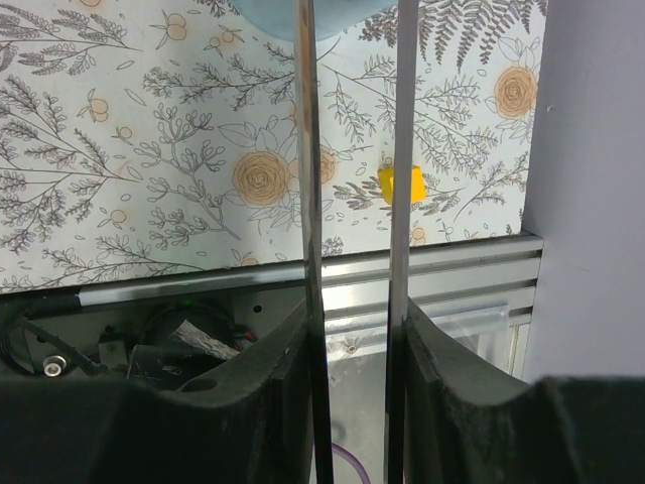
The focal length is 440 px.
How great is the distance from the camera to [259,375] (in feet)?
0.260

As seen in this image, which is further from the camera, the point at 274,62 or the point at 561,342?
the point at 561,342

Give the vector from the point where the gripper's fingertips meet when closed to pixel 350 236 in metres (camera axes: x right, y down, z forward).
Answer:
(0.010, -0.024, 0.197)

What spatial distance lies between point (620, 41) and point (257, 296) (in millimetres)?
325

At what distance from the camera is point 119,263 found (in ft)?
1.015

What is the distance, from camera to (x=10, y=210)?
0.284 m

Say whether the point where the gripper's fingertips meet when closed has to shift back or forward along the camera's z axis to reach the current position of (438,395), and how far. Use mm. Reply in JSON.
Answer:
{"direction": "back", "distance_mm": 85}

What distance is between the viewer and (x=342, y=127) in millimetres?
318

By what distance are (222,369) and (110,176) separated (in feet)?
0.812

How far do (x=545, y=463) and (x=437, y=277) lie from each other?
0.358 m

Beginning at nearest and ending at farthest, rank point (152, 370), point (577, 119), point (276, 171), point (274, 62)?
1. point (152, 370)
2. point (274, 62)
3. point (276, 171)
4. point (577, 119)

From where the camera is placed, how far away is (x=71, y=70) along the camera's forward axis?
0.269 meters

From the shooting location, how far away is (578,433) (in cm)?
2.9

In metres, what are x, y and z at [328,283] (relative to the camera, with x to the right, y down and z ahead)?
(0.005, 0.034, 0.353)

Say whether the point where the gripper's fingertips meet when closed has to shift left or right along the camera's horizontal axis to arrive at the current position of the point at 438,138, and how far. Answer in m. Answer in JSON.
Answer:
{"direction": "right", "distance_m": 0.080}

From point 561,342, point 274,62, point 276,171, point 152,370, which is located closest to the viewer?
point 152,370

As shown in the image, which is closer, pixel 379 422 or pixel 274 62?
pixel 274 62

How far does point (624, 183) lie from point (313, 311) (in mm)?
302

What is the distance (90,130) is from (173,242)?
8.6 centimetres

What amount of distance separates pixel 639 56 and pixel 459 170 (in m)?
0.146

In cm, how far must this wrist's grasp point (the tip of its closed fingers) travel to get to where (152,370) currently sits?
11.6

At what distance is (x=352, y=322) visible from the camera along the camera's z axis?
36.8 cm

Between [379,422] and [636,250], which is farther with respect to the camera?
[379,422]

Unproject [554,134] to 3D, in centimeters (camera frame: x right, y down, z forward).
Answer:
(20.0, -9.3, 36.0)

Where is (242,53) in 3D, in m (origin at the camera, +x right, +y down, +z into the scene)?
(-0.051, -0.122, 0.288)

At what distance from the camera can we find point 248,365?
0.279 feet

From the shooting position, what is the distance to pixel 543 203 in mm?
386
